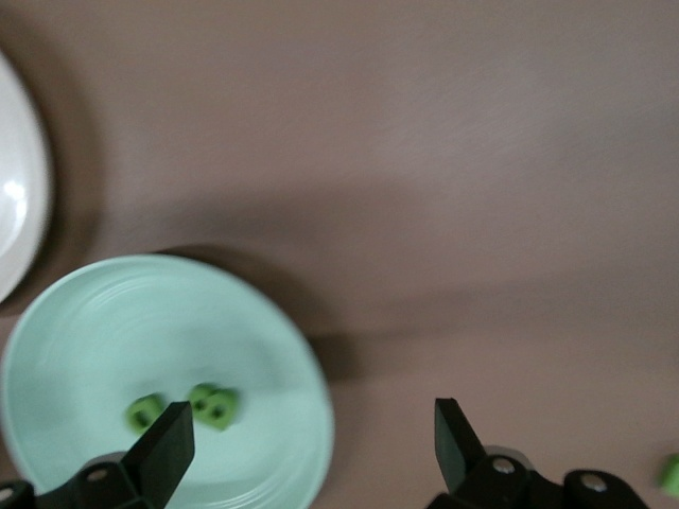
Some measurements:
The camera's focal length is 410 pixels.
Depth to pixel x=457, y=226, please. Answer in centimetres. Maybe 23.0 centimetres.
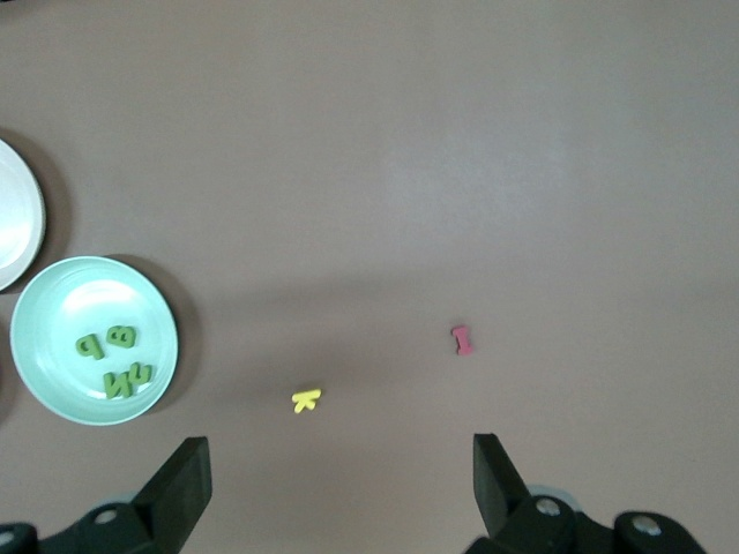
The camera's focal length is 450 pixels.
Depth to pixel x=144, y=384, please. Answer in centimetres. Maybe 52.9 centimetres.
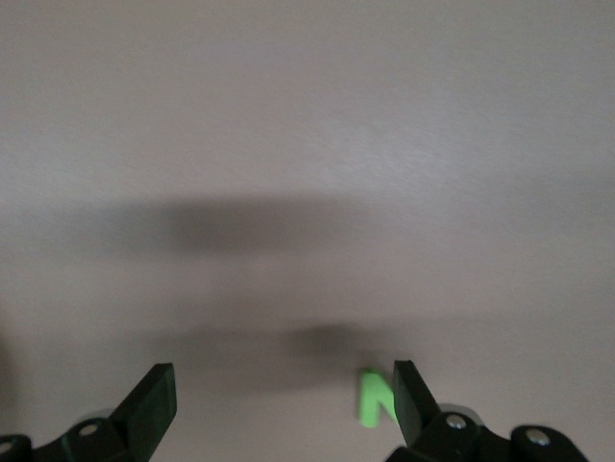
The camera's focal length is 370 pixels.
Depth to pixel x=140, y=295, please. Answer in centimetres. Maybe 20.3 centimetres.
